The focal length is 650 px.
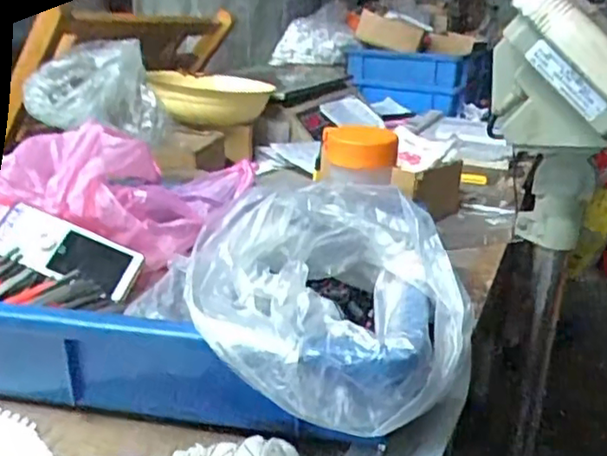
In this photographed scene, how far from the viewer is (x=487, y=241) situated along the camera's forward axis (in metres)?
0.73

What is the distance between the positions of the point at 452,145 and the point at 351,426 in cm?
50.2

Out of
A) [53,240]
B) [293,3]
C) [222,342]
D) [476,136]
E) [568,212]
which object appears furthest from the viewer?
[293,3]

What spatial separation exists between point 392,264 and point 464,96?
109.0cm

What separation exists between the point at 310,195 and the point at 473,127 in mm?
1007

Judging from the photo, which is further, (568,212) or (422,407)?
(568,212)

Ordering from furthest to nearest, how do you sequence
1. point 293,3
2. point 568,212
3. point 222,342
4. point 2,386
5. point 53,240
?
point 293,3, point 568,212, point 53,240, point 2,386, point 222,342

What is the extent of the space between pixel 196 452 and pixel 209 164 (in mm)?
601

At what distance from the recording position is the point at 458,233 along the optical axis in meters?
0.76

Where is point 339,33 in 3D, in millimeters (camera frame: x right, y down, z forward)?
(80, -438, 1456)

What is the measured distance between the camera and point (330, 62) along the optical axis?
1427mm

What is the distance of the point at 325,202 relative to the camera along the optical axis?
480 millimetres

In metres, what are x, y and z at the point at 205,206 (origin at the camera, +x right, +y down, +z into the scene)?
(-0.093, -0.020, 0.616)

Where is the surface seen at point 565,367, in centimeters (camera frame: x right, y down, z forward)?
(69.8, 37.0, 172.2)

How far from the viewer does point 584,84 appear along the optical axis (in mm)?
526

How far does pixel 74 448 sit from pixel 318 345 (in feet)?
0.56

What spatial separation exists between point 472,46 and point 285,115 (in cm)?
75.4

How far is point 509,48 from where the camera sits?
550 mm

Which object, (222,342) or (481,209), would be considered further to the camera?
(481,209)

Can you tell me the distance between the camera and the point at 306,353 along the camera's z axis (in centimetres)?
35.4

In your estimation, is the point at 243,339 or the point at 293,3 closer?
the point at 243,339

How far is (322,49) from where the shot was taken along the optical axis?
56.89 inches

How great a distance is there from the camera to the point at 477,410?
4.156 feet
